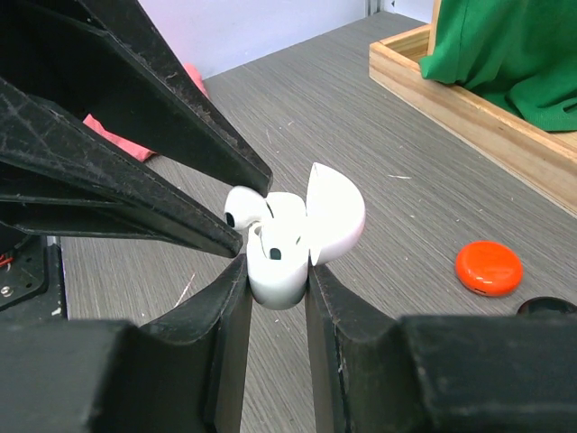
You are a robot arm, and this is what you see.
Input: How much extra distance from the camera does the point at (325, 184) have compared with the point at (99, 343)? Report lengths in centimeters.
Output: 8.8
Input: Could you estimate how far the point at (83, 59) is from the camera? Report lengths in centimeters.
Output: 10.1
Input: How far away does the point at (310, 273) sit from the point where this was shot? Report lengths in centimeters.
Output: 11.9
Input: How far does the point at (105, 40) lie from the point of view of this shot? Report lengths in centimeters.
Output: 9.0
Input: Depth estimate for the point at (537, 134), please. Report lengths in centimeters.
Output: 33.4
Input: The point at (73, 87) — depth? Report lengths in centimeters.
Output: 11.9
